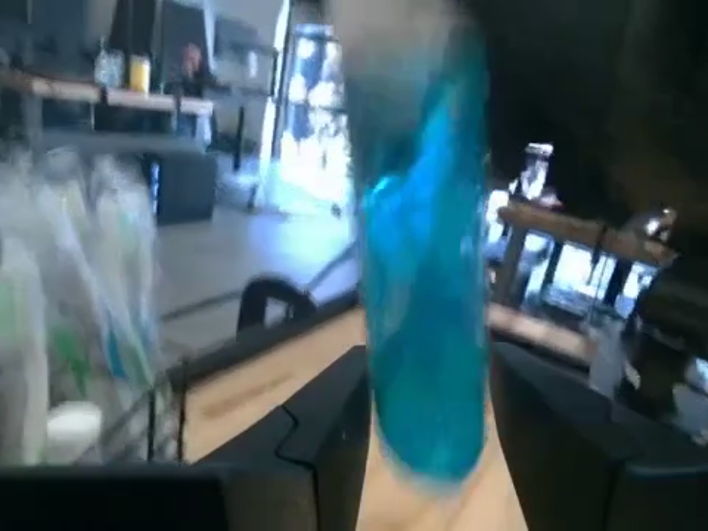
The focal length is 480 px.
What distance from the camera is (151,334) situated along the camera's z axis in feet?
0.905

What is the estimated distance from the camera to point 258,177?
4206 mm

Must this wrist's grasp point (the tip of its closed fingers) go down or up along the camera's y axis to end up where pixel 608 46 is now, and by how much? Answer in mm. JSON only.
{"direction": "up", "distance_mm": 51}

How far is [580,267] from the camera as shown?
272.6 centimetres

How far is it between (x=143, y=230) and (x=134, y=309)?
4.2 centimetres

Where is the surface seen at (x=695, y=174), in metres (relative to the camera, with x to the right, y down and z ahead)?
(0.058, -0.015, 0.076)

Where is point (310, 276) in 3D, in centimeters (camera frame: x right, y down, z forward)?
(-25.5, 6.8, 291.6)

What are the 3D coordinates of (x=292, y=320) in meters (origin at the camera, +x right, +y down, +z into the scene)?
(-0.069, 0.063, 0.554)

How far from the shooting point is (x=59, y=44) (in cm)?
306.4

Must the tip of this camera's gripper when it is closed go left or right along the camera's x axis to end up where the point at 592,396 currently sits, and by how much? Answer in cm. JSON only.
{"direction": "right", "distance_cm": 2.0}

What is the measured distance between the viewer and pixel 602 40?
64 mm

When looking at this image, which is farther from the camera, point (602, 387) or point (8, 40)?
point (8, 40)

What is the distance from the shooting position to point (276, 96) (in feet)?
13.561

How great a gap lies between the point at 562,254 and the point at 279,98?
8.912 ft

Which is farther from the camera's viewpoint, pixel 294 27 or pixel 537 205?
pixel 294 27

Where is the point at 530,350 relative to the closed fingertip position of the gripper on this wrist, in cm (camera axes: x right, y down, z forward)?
(20.6, 8.8, 48.2)

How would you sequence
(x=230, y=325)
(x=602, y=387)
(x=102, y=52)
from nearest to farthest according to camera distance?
(x=602, y=387), (x=230, y=325), (x=102, y=52)

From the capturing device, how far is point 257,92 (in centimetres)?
406.6

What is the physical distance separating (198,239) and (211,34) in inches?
68.22

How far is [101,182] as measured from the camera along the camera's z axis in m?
0.251

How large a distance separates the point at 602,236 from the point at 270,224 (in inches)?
105.24

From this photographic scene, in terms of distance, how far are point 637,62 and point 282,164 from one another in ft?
14.132

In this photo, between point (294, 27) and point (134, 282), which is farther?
point (294, 27)

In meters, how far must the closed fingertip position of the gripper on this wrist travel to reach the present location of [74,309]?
0.217

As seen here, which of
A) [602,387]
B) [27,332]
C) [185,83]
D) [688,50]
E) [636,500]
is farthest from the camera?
[185,83]

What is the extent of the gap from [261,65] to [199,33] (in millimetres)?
523

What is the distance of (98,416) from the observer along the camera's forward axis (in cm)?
23.1
